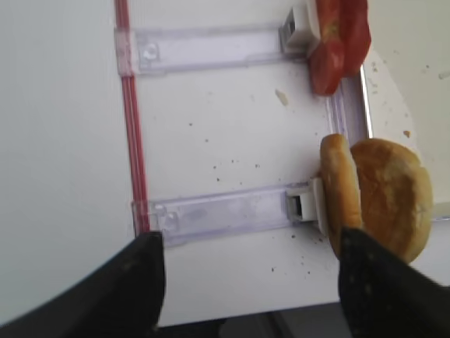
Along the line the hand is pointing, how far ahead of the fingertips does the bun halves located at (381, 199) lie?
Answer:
About 12 cm.
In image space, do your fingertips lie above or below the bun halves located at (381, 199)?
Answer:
The fingertips appear below the bun halves located at (381, 199) in the image.
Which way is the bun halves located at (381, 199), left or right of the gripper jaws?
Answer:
The answer is right.
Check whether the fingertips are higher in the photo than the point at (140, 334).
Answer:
Yes.
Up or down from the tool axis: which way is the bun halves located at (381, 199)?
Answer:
You'd move down.
